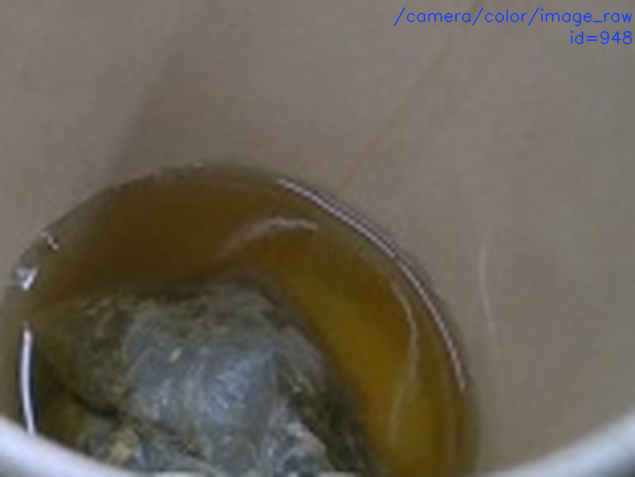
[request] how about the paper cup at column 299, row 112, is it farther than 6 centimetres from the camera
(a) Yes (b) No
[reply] a
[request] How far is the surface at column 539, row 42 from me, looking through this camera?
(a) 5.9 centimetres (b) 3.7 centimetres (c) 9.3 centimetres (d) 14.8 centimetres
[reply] c
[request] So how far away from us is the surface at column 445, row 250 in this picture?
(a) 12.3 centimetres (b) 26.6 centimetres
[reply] a
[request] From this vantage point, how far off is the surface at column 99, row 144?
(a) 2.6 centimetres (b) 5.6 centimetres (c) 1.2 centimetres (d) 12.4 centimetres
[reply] d
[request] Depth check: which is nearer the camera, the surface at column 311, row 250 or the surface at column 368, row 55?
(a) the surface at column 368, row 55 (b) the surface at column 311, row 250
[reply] a
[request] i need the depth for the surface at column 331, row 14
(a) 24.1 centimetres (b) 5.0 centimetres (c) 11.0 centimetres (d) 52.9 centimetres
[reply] c
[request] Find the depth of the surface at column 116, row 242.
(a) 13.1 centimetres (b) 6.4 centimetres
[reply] a
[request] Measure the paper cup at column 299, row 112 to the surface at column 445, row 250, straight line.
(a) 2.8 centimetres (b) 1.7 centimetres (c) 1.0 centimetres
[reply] a
